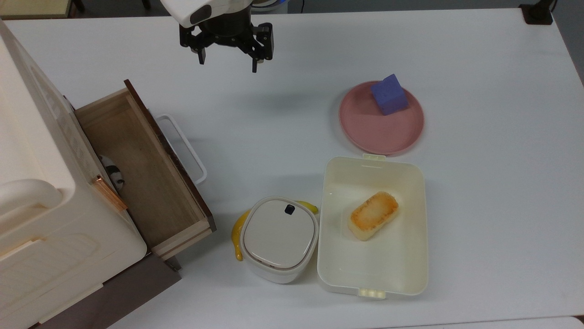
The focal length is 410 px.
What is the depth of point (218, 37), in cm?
62.8
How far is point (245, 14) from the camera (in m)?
0.58
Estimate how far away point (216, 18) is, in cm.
56.5
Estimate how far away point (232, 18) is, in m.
0.57
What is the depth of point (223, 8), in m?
0.53
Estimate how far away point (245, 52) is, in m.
0.66
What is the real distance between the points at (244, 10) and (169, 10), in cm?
10.6
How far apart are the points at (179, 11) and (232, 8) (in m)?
0.07
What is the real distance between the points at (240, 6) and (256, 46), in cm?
13.6
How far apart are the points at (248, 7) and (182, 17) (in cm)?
10.9
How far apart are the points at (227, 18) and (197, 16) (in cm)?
5.5
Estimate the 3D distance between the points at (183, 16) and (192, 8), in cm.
1.4
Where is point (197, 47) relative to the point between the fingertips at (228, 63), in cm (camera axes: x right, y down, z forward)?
-4.2, -1.4, -5.0
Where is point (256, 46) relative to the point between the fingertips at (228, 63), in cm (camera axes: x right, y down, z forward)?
5.2, -1.8, -3.8
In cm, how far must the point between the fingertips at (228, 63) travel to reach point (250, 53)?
6.9
